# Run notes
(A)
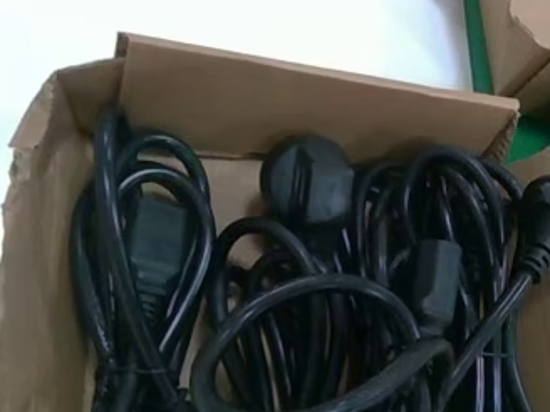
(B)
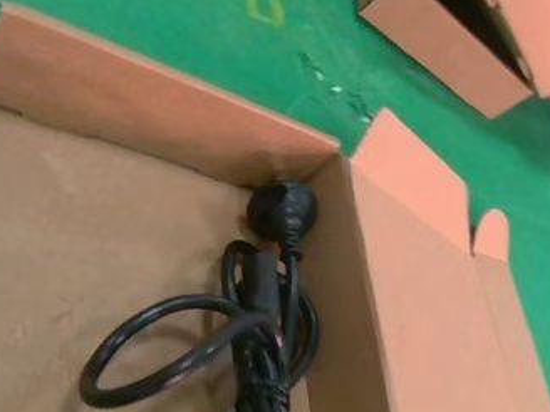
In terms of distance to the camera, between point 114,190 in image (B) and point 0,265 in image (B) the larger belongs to point 114,190 in image (B).
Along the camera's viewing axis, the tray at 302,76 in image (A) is twenty-five centimetres out.
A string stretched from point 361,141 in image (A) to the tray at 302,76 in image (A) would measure five centimetres.
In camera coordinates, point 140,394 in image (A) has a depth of twenty-two centimetres.
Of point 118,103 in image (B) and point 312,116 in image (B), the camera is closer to point 118,103 in image (B).
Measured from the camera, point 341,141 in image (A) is twenty-nine centimetres away.
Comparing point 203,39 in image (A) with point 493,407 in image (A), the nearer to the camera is point 493,407 in image (A).
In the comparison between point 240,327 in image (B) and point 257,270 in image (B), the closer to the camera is point 240,327 in image (B).
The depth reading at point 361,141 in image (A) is twenty-nine centimetres.
